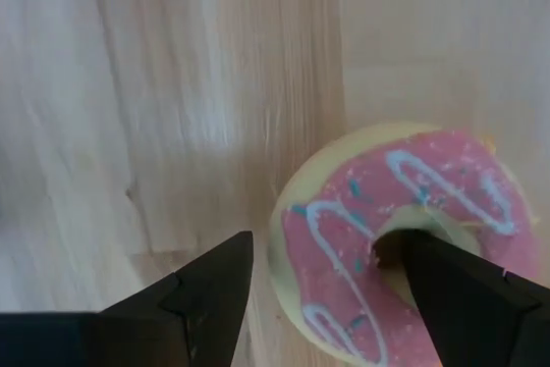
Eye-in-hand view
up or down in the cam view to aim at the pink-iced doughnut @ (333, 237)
up

